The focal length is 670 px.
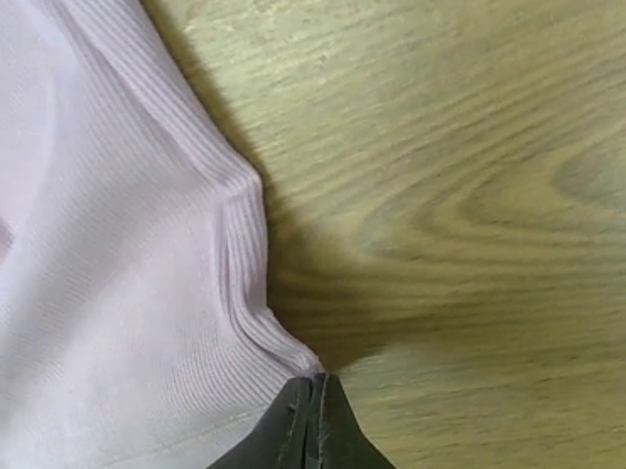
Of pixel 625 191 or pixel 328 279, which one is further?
pixel 328 279

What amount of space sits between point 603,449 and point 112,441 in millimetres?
140

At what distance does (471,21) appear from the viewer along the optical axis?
0.453 ft

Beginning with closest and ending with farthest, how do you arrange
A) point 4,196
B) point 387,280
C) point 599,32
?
1. point 599,32
2. point 387,280
3. point 4,196

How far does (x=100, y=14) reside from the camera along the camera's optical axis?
159 mm

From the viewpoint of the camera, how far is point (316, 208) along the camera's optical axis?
0.16 meters

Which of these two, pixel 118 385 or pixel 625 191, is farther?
pixel 118 385

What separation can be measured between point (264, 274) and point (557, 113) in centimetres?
7.7

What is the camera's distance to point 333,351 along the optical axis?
0.17 meters

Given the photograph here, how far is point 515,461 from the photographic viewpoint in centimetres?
16.5

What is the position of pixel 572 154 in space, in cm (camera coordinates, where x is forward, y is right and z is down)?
(13.9, 5.4, -1.7)

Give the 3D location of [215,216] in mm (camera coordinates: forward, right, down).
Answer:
(167, -24, -4)

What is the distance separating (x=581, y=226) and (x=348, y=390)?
2.83 inches

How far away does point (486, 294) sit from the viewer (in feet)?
0.51

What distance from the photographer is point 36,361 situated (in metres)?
0.20

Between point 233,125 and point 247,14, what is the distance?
2.5cm

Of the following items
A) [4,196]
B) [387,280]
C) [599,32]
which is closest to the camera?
[599,32]

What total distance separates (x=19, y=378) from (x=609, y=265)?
0.17 meters

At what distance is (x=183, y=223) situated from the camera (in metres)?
0.17

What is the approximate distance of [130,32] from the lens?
158mm

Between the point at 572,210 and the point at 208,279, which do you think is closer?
the point at 572,210

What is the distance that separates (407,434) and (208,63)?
0.345 feet

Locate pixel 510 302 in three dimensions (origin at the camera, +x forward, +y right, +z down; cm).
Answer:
(15.3, 4.6, 1.6)
